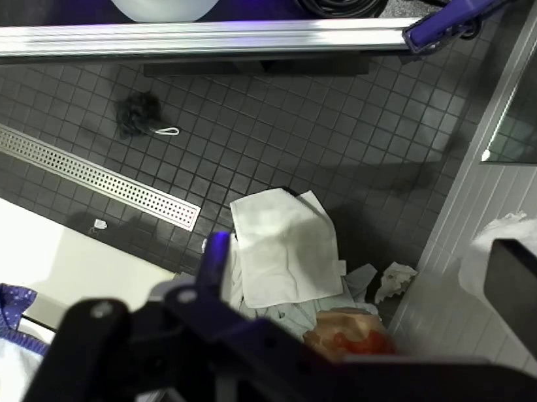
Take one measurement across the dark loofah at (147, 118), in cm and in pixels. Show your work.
Physical span ~ 11.7 cm
Endpoints: (146, 92), (148, 134)
Span in the image = sqrt((148 - 146)**2 + (134 - 92)**2) = 42 px
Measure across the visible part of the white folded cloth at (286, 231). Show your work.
Physical span ~ 31.1 cm
Endpoints: (280, 188), (297, 303)
Span in the image = sqrt((297 - 280)**2 + (303 - 188)**2) = 116 px
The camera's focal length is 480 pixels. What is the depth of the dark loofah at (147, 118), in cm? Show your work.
Depth = focal length * physical span / span in the image = 480 * 11.7 / 42 = 133.7 cm
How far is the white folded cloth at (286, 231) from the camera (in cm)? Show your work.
Depth = focal length * physical span / span in the image = 480 * 31.1 / 116 = 128.7 cm
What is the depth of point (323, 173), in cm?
132.2
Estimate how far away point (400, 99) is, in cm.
129.2
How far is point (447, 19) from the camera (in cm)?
41.3
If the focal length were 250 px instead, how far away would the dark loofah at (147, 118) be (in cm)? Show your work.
Depth = focal length * physical span / span in the image = 250 * 11.7 / 42 = 69.6 cm
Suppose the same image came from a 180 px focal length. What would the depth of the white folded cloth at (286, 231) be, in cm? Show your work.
Depth = focal length * physical span / span in the image = 180 * 31.1 / 116 = 48.3 cm
